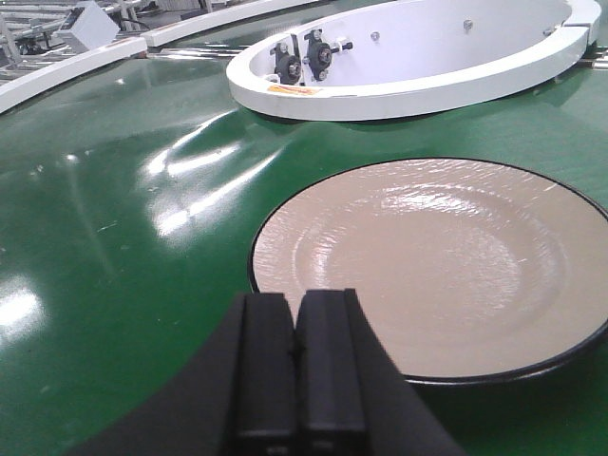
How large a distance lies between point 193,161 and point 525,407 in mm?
454

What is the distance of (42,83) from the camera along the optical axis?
1064 millimetres

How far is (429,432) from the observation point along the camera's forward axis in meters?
0.071

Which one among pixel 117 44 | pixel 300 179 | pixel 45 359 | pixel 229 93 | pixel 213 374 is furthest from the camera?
pixel 117 44

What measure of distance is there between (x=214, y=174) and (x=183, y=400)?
1.561 ft

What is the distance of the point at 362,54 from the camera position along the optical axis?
105.5 cm

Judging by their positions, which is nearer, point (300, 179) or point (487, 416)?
point (487, 416)

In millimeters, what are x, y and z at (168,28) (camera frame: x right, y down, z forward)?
(-346, -501, 1311)

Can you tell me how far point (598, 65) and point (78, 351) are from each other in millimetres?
680

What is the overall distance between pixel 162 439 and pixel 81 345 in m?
0.305

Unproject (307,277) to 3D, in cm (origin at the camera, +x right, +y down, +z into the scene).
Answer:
(1.0, 4.6, 30.5)

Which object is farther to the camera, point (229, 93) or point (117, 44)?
point (117, 44)

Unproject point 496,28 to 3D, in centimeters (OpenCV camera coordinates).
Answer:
(41.2, -36.4, 95.0)

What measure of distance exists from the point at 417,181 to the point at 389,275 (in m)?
0.096

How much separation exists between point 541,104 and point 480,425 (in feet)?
1.376

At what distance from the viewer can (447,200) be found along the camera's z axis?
0.351 metres

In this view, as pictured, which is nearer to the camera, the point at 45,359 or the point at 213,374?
the point at 213,374

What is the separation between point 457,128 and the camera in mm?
516

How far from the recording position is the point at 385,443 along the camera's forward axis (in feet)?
0.228

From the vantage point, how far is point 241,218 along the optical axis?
0.443 m

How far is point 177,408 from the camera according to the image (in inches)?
2.92

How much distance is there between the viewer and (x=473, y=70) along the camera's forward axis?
56.0 centimetres

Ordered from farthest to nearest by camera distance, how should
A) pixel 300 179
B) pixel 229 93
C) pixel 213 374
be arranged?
pixel 229 93
pixel 300 179
pixel 213 374
